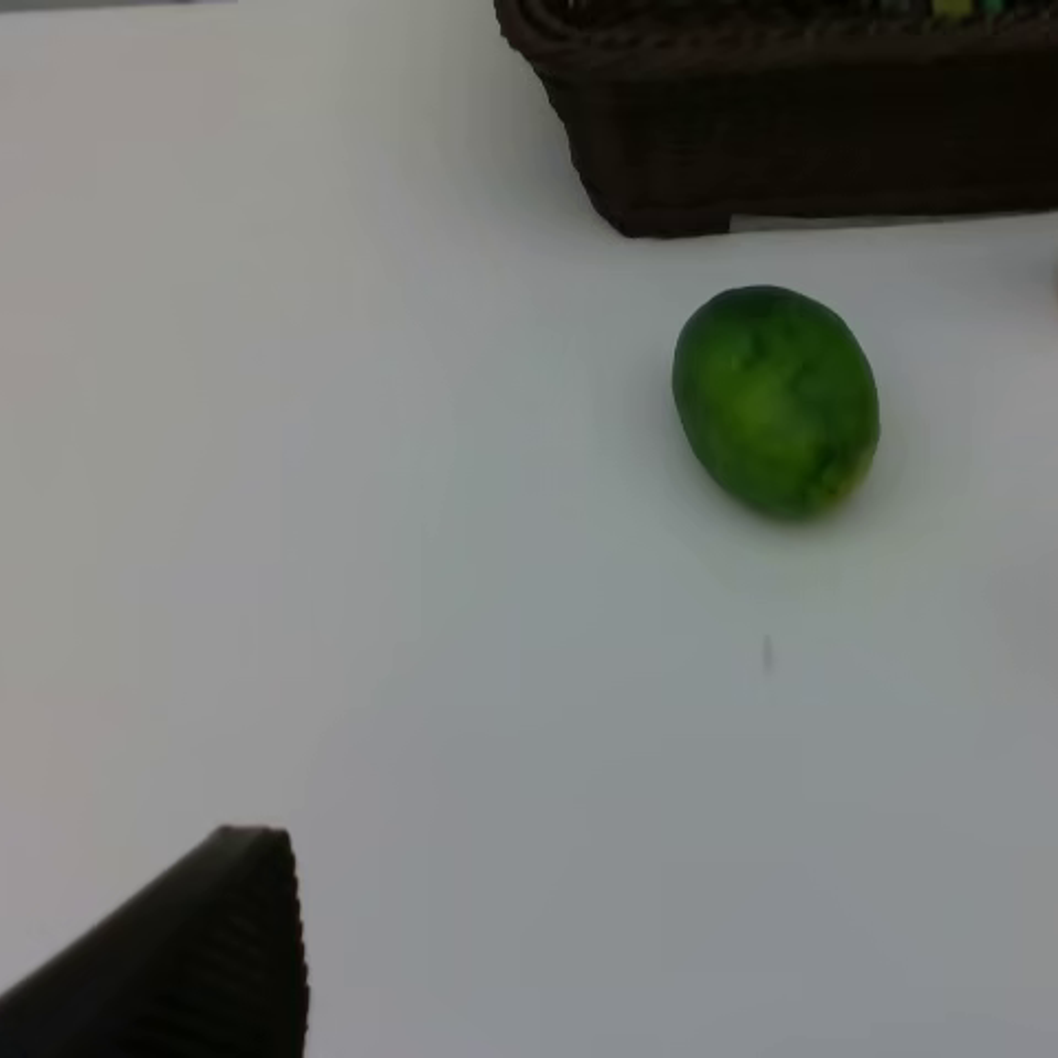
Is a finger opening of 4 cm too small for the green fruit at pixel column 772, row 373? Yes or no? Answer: Yes
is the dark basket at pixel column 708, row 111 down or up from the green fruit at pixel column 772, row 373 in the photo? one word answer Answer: up
